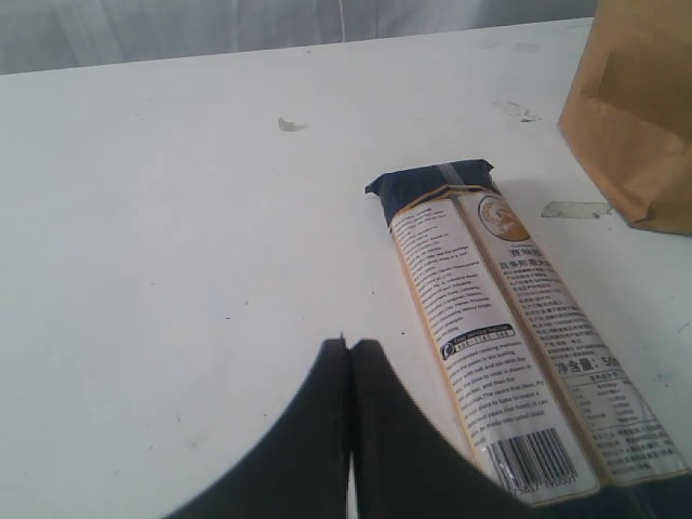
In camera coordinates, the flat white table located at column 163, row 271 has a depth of 35.9 centimeters.
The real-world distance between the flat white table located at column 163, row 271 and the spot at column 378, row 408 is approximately 30.1 centimeters.
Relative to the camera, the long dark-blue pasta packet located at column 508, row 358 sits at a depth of 25.6 centimeters.
